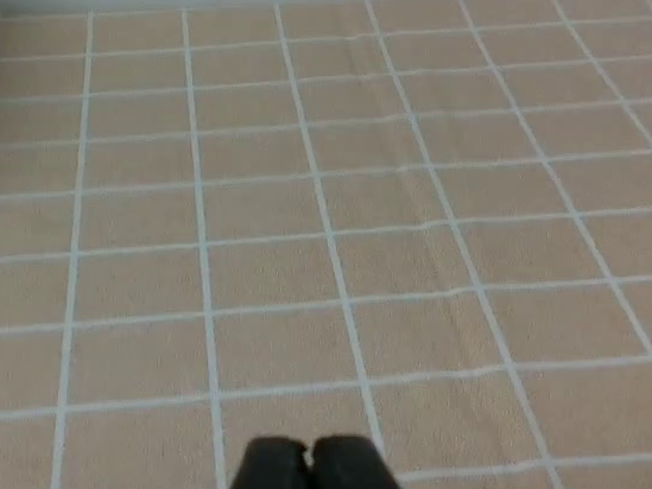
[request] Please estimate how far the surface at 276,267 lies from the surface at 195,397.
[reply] 2.7 inches
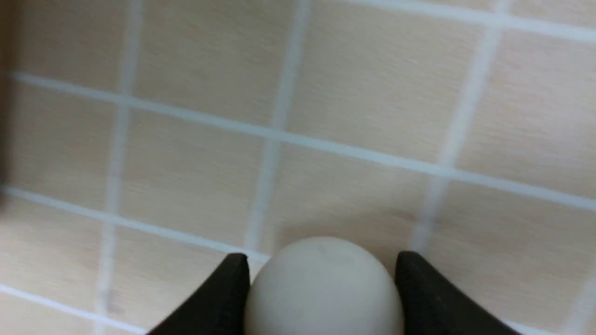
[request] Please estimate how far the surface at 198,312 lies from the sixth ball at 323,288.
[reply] 1.1 inches
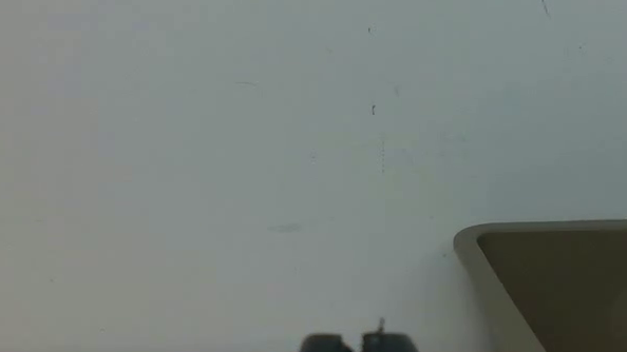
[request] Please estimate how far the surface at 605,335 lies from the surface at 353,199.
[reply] 7.2 inches
